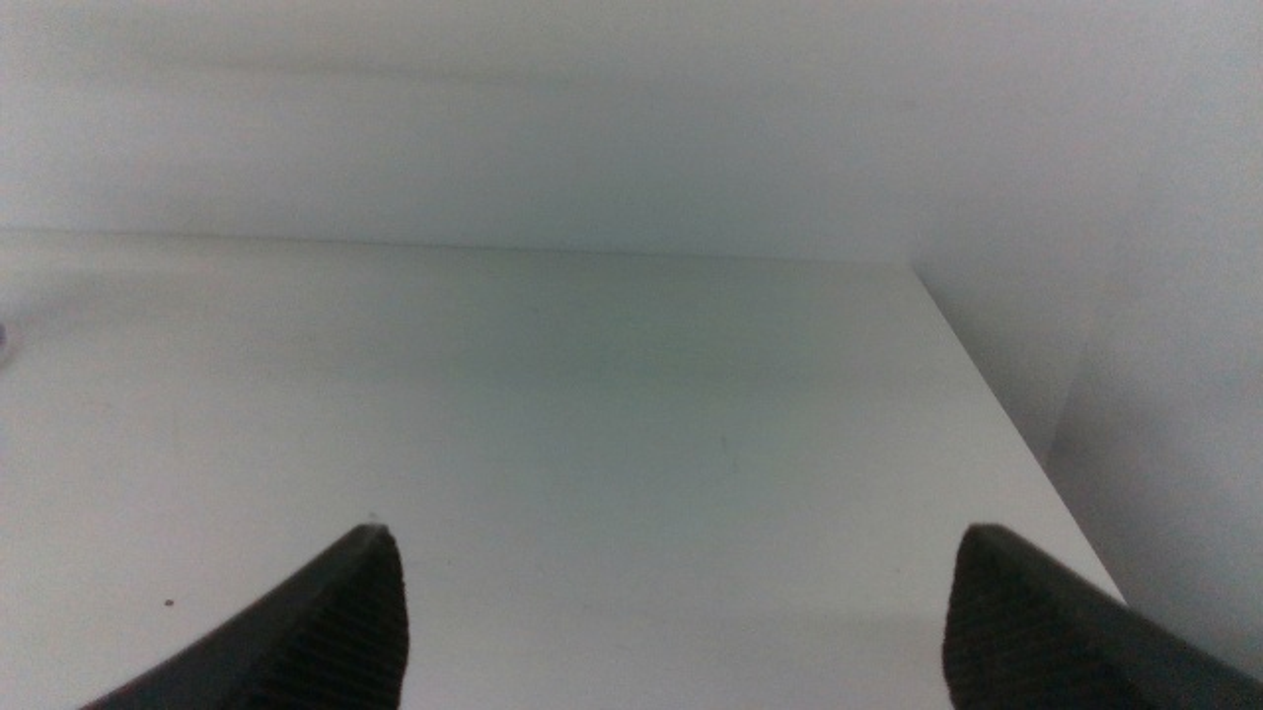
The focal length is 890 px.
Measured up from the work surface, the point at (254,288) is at 0.0 centimeters.
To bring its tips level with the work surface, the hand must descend 15.9 centimeters.
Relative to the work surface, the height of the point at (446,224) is 1.8 centimeters.
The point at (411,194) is 3.9 centimeters above the work surface.
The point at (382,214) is 2.4 centimeters above the work surface.
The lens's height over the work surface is 24.4 centimeters.
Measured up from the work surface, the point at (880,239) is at 2.1 centimeters.
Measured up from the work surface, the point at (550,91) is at 11.5 centimeters.
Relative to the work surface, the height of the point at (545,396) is 0.0 centimeters.
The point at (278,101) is 10.0 centimeters above the work surface.
